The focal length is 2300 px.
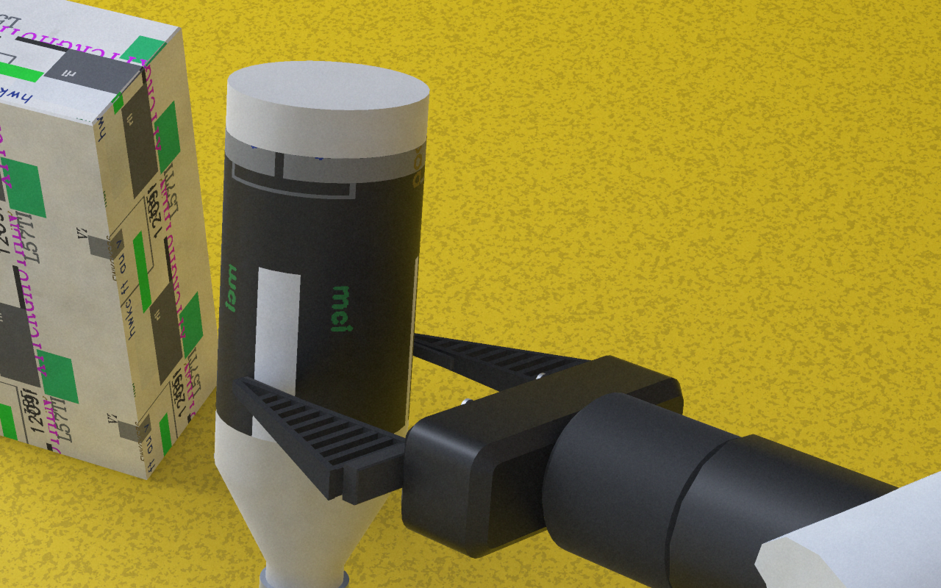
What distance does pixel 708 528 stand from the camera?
0.61 meters

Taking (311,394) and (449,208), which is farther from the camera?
(449,208)

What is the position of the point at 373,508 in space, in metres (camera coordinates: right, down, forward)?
(-0.032, 0.069, 0.744)

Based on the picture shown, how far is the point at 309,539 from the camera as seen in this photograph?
29.17 inches

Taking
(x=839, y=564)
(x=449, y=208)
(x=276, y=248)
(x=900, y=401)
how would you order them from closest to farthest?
(x=839, y=564), (x=276, y=248), (x=900, y=401), (x=449, y=208)

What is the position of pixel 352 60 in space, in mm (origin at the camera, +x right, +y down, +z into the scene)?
(-57, -112, 1101)

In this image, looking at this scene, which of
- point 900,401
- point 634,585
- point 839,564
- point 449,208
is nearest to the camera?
point 839,564

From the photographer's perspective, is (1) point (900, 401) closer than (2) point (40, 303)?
No

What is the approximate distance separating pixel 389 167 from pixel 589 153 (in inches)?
13.91

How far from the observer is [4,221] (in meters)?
0.83

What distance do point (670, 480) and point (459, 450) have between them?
0.06 m

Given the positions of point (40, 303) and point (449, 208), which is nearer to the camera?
point (40, 303)

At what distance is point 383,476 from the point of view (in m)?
0.66

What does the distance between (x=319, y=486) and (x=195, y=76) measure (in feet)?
1.55

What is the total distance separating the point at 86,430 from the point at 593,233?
0.24 m

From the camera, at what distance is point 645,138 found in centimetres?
105.0

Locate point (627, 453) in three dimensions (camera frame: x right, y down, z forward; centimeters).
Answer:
(4.4, 4.5, 64.0)

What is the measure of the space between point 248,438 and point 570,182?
1.100 ft

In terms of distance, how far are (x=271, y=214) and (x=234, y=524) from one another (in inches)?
8.14

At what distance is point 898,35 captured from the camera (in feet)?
3.64

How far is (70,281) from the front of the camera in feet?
2.73

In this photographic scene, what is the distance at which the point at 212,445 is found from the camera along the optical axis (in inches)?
35.57

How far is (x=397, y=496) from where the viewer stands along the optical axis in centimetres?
88.1
